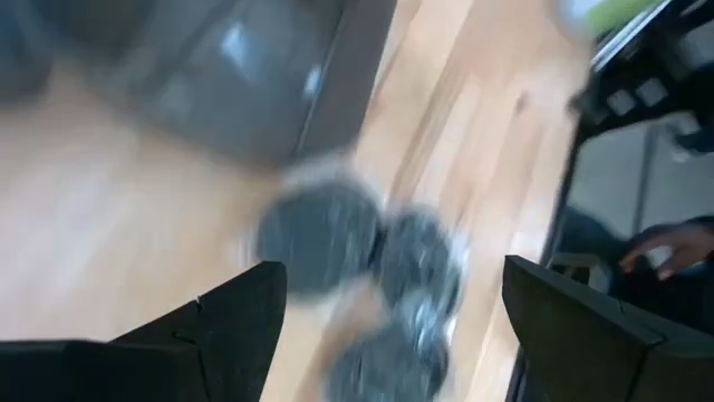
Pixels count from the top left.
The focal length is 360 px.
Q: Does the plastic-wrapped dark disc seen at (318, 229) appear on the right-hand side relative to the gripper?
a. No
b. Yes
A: a
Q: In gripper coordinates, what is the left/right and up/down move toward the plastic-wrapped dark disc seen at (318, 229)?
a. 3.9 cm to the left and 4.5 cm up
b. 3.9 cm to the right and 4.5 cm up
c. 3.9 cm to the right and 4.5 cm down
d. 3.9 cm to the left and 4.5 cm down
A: d
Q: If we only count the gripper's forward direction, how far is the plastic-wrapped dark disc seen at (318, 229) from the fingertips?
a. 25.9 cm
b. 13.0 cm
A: b
